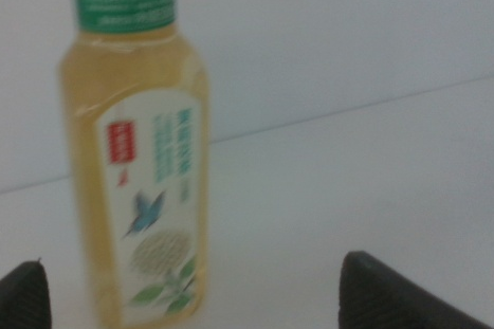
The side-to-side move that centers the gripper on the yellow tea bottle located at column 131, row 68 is 0.021 m to the left.
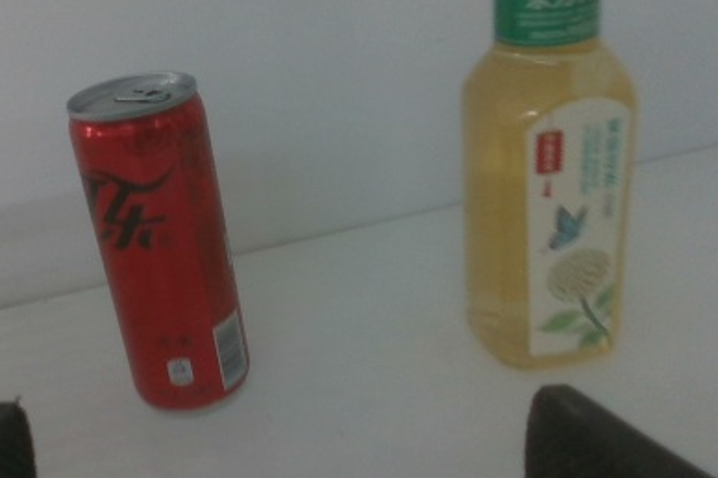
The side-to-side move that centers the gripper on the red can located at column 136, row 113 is 0.045 m to the left.
